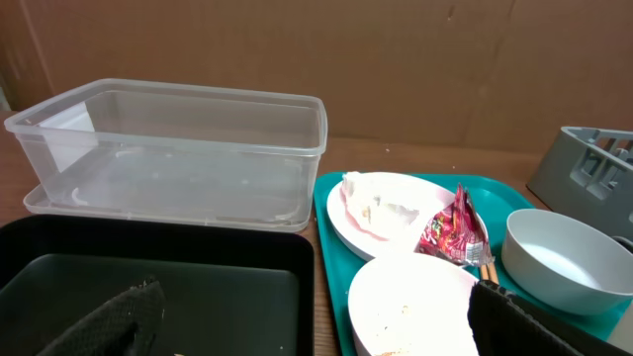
required lateral move for the bowl at (568, 263):
right
